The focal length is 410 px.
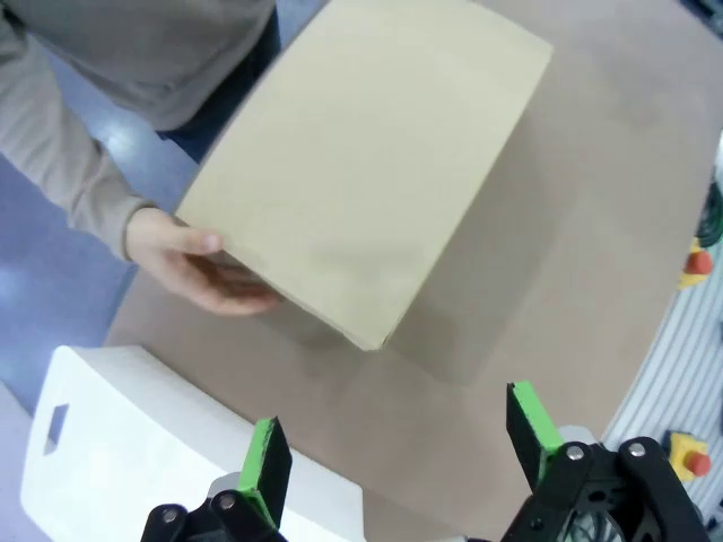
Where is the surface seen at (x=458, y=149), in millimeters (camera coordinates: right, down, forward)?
(82, -108, 329)

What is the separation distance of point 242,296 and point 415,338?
0.19 metres

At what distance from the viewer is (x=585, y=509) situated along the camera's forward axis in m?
0.08

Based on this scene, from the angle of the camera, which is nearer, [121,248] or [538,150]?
[121,248]

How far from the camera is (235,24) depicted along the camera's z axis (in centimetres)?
47.7

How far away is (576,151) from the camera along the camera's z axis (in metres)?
0.44

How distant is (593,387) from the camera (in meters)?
0.43

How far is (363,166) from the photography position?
1.086 ft

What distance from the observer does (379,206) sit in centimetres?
32.9

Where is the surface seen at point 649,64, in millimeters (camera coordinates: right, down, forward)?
(426, -315, 442)

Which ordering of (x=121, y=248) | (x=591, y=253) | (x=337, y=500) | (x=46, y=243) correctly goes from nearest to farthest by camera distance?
(x=121, y=248)
(x=337, y=500)
(x=591, y=253)
(x=46, y=243)

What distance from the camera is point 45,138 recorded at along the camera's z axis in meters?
0.28

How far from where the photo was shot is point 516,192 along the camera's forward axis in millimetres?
444

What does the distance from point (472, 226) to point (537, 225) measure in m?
0.08

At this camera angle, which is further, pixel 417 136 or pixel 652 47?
pixel 652 47

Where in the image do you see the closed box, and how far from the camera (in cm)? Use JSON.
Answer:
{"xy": [373, 171], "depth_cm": 33.1}

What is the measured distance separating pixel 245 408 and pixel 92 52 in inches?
18.40

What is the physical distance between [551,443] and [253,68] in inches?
27.52
